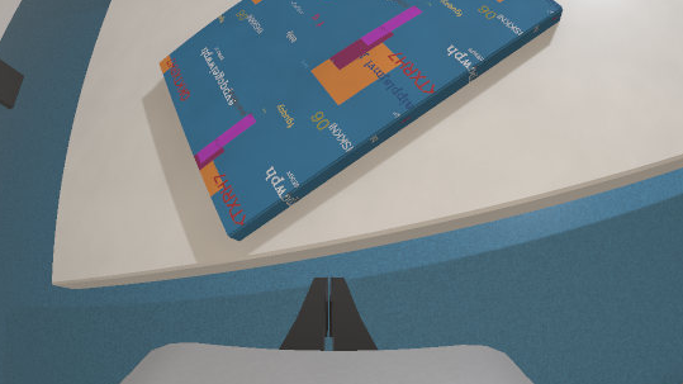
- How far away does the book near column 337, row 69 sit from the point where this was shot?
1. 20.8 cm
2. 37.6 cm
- 1. 20.8 cm
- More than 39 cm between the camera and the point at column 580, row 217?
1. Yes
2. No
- 1. Yes
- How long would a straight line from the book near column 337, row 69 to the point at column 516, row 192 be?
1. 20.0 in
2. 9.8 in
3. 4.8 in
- 3. 4.8 in
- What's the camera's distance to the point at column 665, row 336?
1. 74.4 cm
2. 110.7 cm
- 1. 74.4 cm
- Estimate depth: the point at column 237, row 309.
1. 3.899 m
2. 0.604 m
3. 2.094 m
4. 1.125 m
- 4. 1.125 m
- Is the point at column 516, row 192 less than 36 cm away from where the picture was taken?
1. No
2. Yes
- 2. Yes
